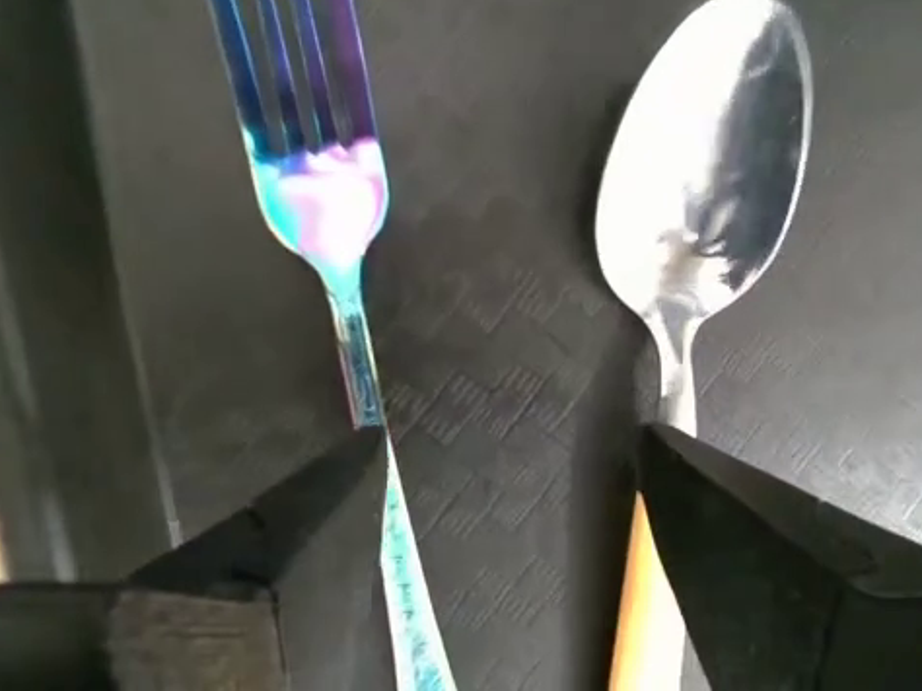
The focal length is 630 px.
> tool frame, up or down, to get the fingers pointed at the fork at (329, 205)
up
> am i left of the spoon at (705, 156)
yep
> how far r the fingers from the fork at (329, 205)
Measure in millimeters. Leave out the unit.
60
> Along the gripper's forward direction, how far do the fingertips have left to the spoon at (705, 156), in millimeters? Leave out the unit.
36
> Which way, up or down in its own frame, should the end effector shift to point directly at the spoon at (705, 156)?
up
